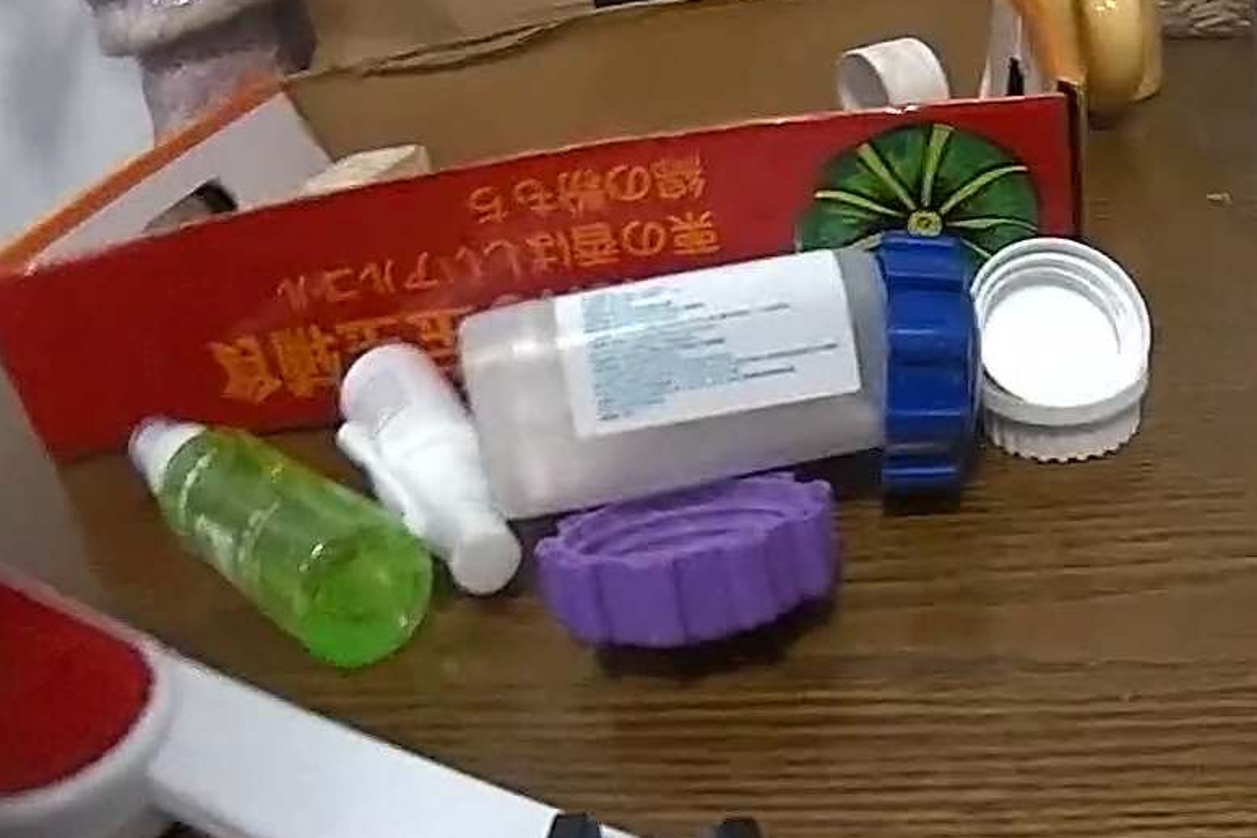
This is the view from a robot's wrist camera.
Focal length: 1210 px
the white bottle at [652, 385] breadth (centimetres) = 4.1
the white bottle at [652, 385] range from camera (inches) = 9.0
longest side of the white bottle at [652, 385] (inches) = 3.2
